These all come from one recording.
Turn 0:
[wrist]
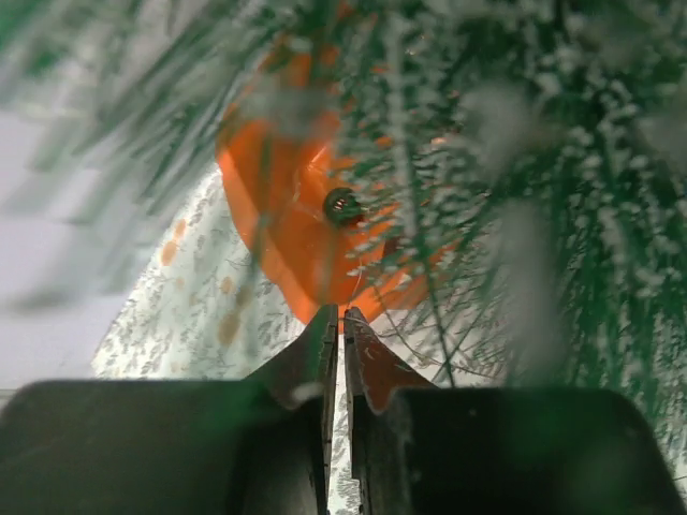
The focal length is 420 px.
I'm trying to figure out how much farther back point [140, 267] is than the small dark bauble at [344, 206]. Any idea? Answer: approx. 261 mm
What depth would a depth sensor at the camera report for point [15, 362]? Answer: approx. 599 mm
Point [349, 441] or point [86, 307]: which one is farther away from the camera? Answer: point [86, 307]
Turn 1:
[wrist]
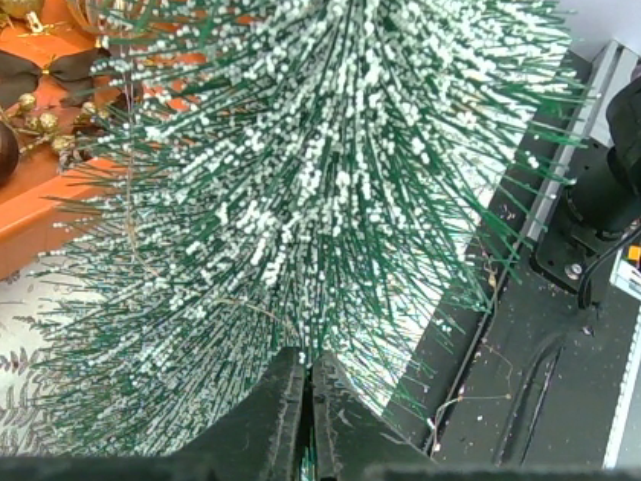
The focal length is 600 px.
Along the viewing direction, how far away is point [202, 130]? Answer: approx. 130 mm
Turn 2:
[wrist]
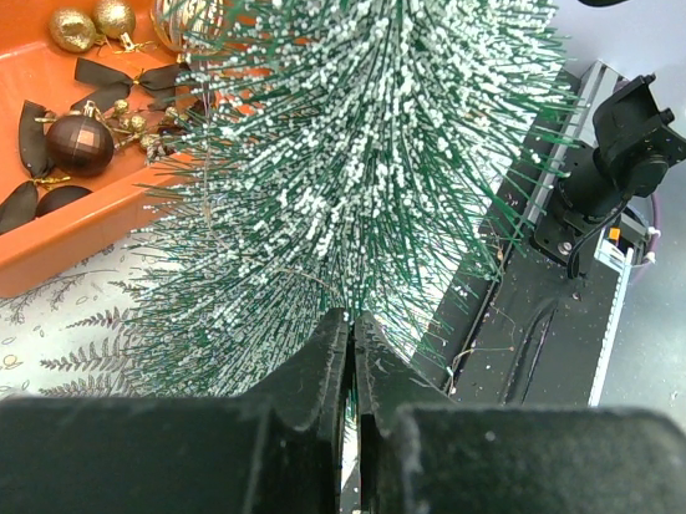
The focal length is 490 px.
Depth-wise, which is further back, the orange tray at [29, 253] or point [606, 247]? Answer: point [606, 247]
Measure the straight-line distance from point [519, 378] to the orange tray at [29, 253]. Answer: approx. 385 mm
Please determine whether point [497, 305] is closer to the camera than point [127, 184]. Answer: no
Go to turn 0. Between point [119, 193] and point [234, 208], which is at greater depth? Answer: point [119, 193]
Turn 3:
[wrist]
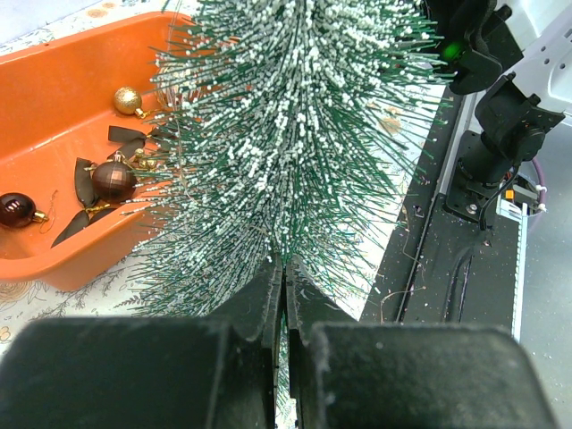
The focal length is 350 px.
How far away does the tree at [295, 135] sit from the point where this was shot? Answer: approx. 119 mm
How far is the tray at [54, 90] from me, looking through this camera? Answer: approx. 437 mm
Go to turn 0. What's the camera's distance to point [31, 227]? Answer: approx. 527 mm
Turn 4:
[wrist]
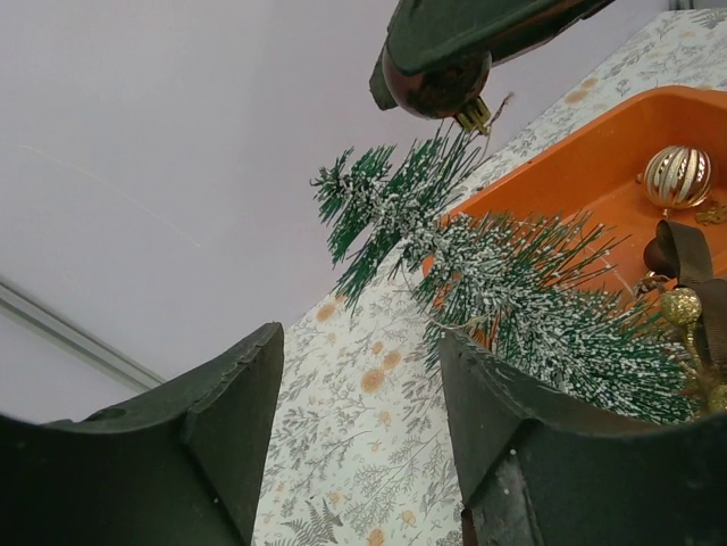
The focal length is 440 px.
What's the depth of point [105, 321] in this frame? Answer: approx. 693 mm
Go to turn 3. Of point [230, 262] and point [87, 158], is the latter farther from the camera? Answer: yes
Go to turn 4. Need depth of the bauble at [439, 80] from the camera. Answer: approx. 144 mm
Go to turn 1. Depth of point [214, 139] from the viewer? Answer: approx. 130 mm
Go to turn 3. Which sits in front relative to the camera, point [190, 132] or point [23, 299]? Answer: point [190, 132]
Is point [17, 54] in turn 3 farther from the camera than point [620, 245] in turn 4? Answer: no
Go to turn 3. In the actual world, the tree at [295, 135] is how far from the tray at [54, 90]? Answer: approx. 456 mm
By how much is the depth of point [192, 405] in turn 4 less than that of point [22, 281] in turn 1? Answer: 300 mm
